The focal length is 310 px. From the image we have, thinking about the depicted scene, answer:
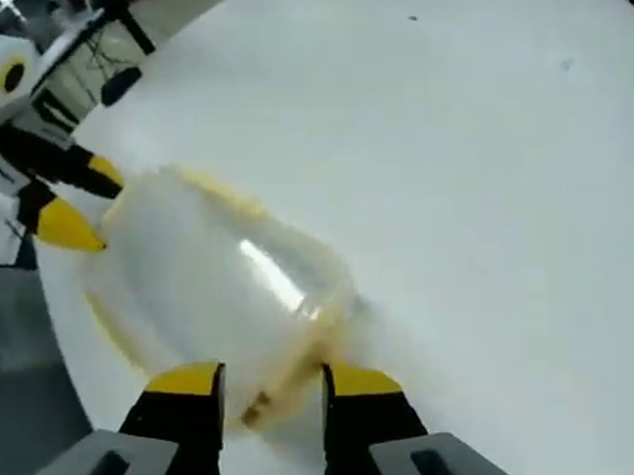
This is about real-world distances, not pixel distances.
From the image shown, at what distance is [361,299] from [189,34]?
62.0 cm

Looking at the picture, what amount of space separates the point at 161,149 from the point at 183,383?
329mm

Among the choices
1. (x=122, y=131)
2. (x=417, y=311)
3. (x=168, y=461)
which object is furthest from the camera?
(x=122, y=131)

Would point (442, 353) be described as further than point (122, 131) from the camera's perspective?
No

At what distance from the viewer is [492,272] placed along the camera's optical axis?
0.615 feet

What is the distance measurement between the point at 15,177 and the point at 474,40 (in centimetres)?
46.9

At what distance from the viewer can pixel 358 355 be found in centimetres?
18.9

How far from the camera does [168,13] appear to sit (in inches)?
111.09

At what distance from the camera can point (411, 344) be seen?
183 millimetres

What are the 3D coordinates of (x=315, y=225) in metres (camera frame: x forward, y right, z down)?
(0.236, -0.001, -0.009)

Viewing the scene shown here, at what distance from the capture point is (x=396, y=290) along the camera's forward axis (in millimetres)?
201

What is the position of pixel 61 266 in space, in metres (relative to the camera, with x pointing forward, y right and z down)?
(0.295, -0.320, 0.044)

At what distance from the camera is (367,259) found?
0.706ft

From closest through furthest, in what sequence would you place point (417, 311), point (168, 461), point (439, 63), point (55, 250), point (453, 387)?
point (168, 461), point (453, 387), point (417, 311), point (439, 63), point (55, 250)

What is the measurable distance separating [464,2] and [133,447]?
1.843ft

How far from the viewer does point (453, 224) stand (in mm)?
209

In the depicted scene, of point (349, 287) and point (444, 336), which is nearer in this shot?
point (444, 336)

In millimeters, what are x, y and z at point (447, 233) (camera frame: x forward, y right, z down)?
(208, 94, -2)

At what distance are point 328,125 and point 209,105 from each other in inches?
6.68

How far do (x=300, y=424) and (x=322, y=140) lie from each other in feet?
0.754

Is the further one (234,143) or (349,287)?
(234,143)

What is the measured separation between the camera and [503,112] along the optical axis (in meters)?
0.237

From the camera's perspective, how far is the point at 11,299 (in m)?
0.248
